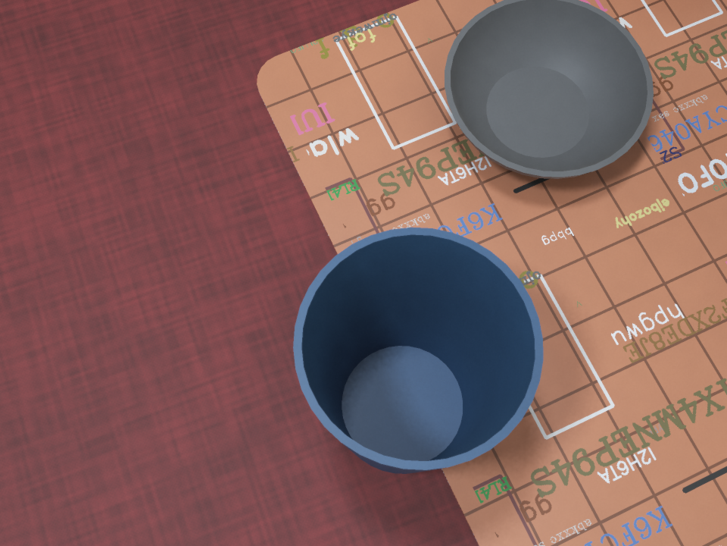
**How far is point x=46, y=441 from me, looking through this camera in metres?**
The depth of point x=46, y=441 is 0.431 m.

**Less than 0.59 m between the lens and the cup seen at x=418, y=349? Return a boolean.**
True

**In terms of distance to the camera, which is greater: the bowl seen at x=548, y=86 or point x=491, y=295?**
Of the bowl seen at x=548, y=86 and point x=491, y=295, the one with the larger depth is the bowl seen at x=548, y=86.

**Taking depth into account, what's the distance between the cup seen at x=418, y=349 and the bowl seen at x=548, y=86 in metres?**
distance from the cup seen at x=418, y=349 to the bowl seen at x=548, y=86 is roughly 0.160 m

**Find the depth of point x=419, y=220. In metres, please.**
The estimated depth of point x=419, y=220 from the camera is 0.470 m.

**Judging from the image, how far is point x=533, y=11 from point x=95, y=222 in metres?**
Measured point to point, point x=533, y=11 and point x=95, y=222 are 0.249 m apart.

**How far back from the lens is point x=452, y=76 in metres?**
Looking through the camera, point x=452, y=76 is about 0.465 m away.

